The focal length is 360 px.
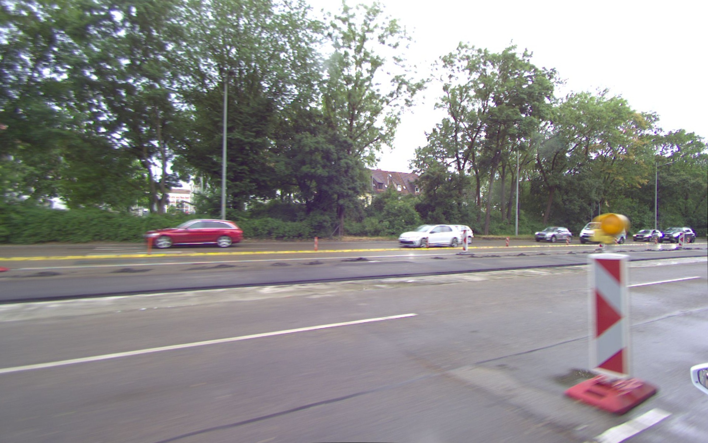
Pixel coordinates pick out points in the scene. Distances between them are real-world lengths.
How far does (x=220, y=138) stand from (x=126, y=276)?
17207mm

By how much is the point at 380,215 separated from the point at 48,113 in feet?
74.5

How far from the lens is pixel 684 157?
5255 centimetres

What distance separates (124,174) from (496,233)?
30385mm

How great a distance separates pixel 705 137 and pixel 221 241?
2908 inches

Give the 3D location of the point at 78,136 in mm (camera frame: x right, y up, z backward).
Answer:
(-14063, 4242, -18335)

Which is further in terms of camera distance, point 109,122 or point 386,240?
point 386,240

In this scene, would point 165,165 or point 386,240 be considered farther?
point 386,240

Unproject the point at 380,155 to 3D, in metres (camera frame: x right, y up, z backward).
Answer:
(3.42, 9.58, -52.57)

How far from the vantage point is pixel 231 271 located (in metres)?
9.87

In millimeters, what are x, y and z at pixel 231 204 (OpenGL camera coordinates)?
(-8636, 1311, -25001)

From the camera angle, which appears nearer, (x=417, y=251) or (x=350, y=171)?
(x=417, y=251)

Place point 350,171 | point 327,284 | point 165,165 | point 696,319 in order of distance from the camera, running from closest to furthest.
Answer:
point 696,319 → point 327,284 → point 165,165 → point 350,171

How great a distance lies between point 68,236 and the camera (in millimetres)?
18556

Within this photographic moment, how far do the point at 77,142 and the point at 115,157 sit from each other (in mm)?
1885

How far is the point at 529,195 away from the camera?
46.2 m

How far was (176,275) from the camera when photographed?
352 inches

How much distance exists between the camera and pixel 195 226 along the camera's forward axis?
18.6 metres

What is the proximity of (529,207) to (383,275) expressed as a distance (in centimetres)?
4246

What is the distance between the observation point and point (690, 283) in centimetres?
1007

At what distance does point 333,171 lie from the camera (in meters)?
24.7

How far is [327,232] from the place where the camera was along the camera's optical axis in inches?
1045

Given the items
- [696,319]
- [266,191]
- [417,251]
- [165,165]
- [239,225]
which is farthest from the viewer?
[266,191]
